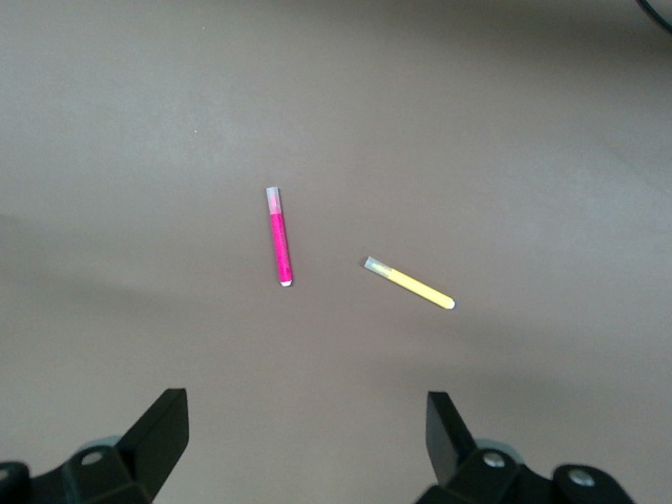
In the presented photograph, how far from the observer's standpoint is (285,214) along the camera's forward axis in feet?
1.796

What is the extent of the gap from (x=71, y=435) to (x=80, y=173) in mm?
379

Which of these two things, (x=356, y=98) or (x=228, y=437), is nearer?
(x=356, y=98)

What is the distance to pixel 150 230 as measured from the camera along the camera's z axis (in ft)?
1.819

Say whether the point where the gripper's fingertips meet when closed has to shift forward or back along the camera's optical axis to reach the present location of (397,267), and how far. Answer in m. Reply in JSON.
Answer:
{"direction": "forward", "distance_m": 0.387}

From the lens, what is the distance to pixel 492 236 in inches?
21.39

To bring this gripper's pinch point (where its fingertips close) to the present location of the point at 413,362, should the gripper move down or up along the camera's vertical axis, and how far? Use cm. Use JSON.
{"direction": "down", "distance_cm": 9.2}

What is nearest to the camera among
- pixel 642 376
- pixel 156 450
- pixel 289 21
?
pixel 156 450

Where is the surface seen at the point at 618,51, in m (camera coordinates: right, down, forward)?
(0.358, -0.258, 0.514)

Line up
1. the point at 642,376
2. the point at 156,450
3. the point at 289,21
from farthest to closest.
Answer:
the point at 642,376 > the point at 289,21 > the point at 156,450

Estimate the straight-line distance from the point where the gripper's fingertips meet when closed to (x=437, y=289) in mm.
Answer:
415

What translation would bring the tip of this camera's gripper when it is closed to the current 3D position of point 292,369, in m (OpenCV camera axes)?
(-0.054, 0.102, 0.406)

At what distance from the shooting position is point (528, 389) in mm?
564

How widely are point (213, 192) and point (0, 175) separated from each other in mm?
296

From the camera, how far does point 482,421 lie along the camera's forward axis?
0.571m

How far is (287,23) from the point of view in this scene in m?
0.521

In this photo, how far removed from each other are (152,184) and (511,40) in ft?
1.665

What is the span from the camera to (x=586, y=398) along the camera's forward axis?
56.3 centimetres

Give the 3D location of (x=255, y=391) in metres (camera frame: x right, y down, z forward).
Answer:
(-0.118, 0.195, 0.575)

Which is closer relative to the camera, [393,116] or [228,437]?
[393,116]

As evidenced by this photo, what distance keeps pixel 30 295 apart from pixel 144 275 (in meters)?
0.168

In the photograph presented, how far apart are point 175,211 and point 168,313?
0.143m

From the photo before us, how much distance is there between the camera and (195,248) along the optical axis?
0.556 metres

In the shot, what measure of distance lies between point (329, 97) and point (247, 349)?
0.360 m

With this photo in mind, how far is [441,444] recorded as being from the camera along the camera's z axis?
0.127 metres

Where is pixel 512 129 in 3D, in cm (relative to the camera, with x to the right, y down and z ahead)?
(22.7, -16.2, 52.8)

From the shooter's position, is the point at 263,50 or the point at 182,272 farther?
the point at 182,272
